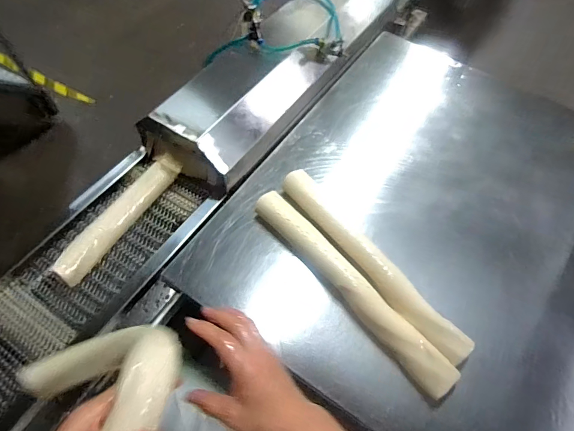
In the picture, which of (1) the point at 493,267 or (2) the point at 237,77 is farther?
(2) the point at 237,77

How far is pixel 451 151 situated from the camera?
73.7 cm

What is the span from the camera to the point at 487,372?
0.52 metres

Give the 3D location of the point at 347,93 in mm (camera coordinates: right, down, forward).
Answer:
(134, -271, 817)

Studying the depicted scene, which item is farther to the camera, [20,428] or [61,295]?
[61,295]

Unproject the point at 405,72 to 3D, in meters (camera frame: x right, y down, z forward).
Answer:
(0.281, -0.337, 0.872)

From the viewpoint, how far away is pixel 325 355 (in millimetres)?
529

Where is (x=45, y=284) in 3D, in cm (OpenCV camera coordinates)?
(-37.6, 10.8, 57.3)

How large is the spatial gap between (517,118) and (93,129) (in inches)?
83.89

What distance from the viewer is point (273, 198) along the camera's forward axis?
2.008 feet

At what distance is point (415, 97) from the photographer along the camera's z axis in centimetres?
83.4

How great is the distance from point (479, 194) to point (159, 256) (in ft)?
1.90

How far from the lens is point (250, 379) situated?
0.38m

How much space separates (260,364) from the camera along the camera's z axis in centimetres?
38.5

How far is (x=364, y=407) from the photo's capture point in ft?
1.66

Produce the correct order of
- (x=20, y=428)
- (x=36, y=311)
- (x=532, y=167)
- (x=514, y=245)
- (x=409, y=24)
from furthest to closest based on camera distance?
(x=409, y=24) → (x=532, y=167) → (x=514, y=245) → (x=36, y=311) → (x=20, y=428)

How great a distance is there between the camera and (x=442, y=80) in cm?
86.1

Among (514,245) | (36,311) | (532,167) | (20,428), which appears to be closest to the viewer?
(20,428)

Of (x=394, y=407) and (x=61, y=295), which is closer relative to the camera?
(x=394, y=407)

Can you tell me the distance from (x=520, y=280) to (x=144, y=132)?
2.276 ft

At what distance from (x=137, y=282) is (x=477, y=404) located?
0.52 metres

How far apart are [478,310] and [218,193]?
0.47 m

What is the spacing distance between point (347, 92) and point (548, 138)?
1.436 ft
